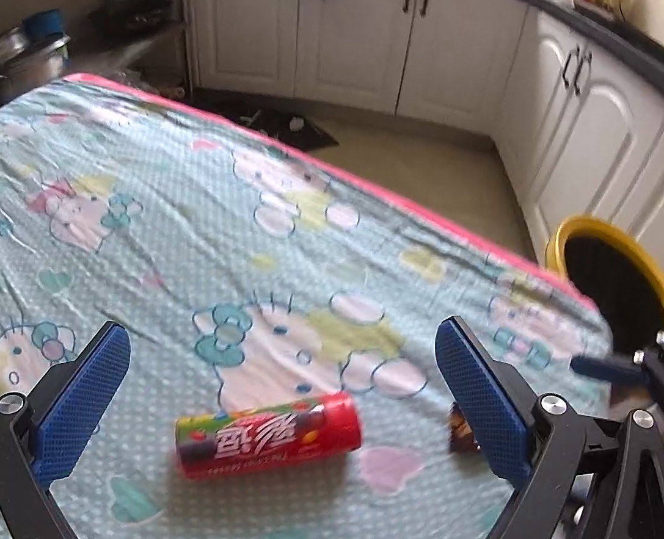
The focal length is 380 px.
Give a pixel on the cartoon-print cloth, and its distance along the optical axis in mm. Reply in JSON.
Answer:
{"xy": [156, 227], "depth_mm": 267}

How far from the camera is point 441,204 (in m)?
1.252

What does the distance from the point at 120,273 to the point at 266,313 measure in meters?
0.110

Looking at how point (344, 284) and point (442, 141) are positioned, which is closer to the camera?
point (344, 284)

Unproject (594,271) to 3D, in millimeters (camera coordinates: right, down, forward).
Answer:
(412, 18, 483)

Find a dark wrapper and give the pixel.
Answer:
[462, 434]

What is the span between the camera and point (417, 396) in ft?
0.732

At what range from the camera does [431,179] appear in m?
1.333

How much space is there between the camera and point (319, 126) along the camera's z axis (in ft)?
4.774

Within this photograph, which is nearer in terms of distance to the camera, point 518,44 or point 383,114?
point 518,44

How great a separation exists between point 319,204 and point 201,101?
137.8cm

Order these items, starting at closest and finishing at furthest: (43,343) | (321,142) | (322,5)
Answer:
(43,343), (322,5), (321,142)

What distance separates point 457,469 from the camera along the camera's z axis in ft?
0.640

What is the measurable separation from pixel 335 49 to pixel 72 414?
4.675 ft

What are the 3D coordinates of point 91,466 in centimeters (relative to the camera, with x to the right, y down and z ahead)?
(-12.7, 11.6, 15.8)

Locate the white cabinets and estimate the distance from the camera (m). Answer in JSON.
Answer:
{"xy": [401, 44], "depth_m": 1.174}

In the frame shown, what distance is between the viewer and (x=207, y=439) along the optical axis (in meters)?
0.163

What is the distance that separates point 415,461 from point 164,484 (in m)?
0.139

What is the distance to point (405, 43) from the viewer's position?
1.167 metres

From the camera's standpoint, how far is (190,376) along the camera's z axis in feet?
0.680
